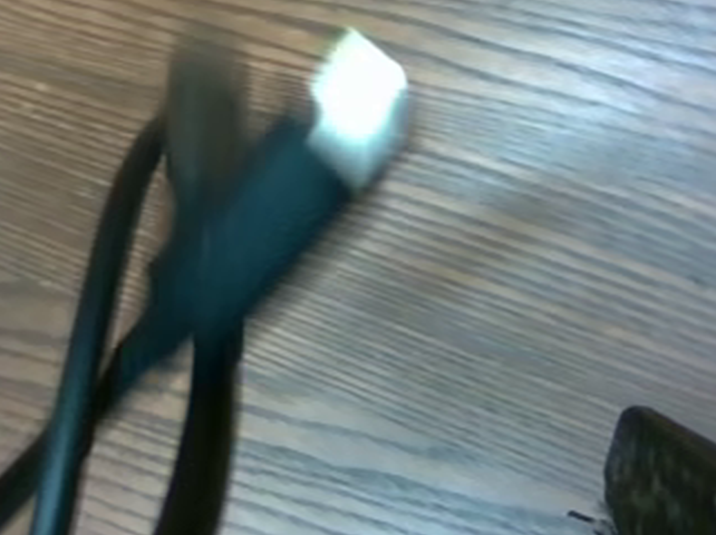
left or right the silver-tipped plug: right
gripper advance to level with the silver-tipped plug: 0.164 metres
